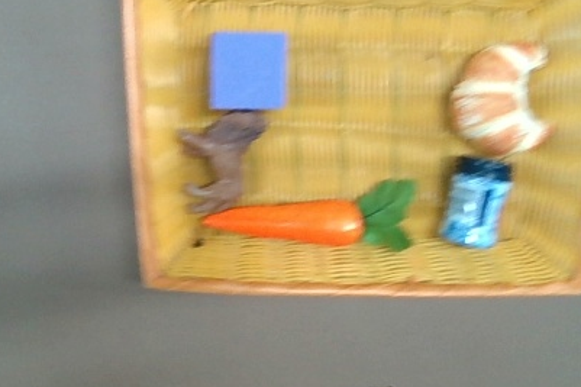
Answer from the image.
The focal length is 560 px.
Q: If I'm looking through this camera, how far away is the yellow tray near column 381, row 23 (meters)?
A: 0.505m
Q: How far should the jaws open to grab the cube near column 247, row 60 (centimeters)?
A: 6.1cm
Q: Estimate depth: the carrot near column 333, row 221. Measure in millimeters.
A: 512mm
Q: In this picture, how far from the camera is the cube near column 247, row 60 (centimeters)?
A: 45.6cm
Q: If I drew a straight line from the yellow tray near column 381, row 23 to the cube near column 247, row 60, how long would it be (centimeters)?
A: 13.9cm
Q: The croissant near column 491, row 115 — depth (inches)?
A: 19.0in
